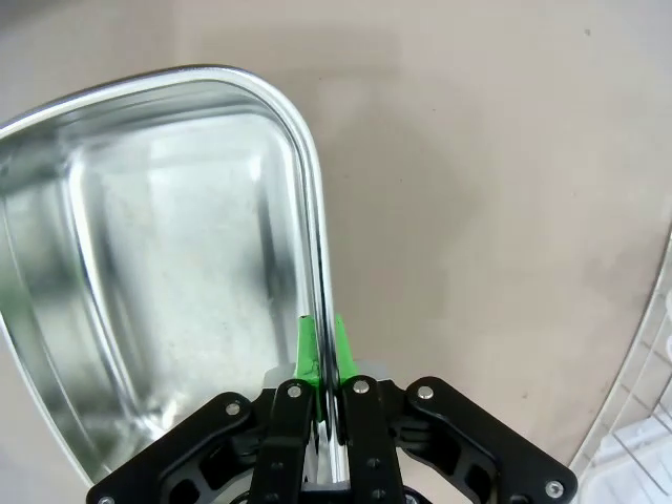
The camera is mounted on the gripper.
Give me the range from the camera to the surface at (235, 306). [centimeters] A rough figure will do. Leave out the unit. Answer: 16
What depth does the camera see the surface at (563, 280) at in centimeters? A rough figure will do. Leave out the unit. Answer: 17
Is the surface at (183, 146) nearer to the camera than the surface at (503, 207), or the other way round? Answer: surface at (183, 146)
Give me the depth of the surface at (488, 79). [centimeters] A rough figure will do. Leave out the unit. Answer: 14
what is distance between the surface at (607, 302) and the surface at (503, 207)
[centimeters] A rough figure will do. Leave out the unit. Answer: 10
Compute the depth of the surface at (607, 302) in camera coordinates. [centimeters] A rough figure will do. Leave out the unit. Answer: 18
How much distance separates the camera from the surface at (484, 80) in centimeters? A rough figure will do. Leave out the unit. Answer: 14
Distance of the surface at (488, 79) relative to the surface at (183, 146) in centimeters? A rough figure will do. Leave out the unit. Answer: 13
